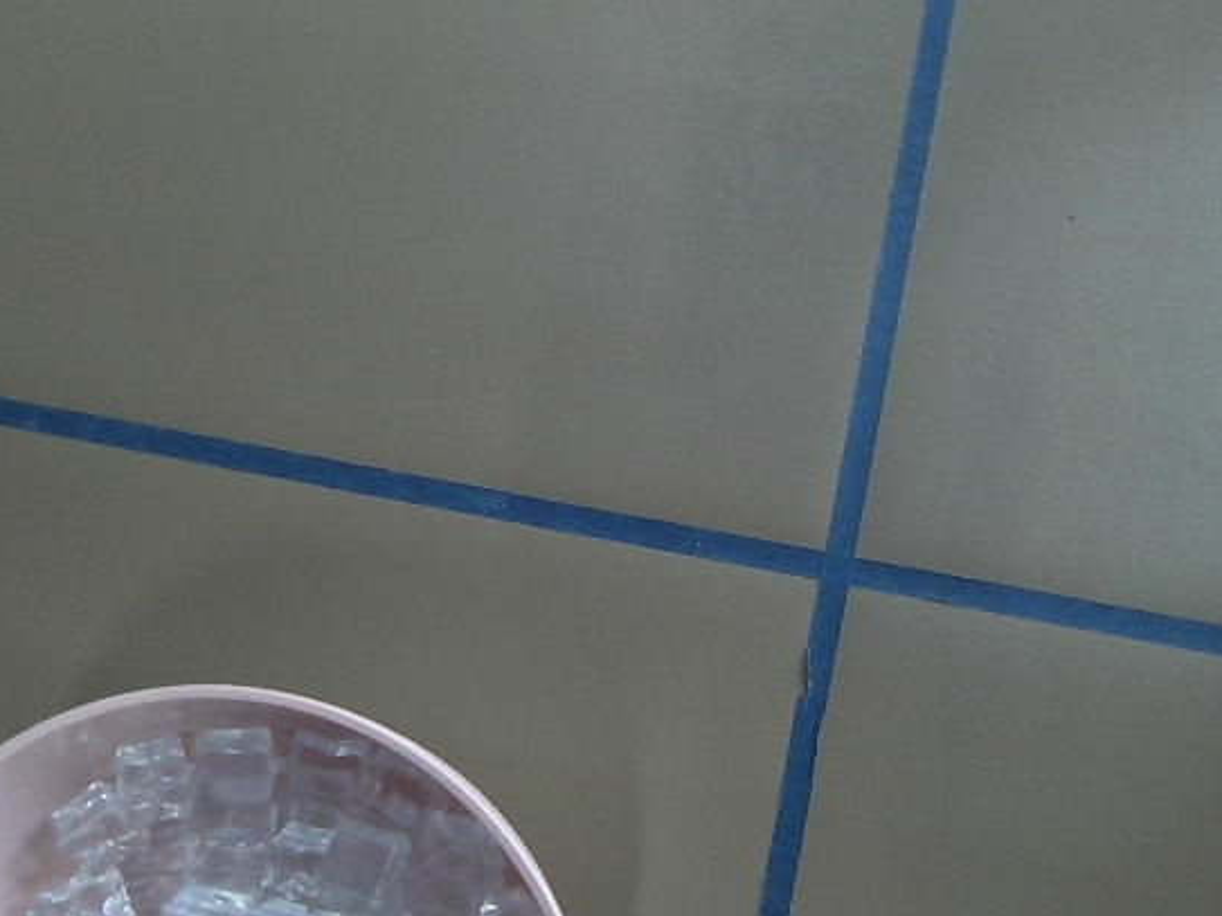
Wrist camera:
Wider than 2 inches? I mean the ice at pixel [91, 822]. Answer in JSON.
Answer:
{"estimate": false}
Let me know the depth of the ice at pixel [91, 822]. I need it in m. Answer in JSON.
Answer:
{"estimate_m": 0.306}
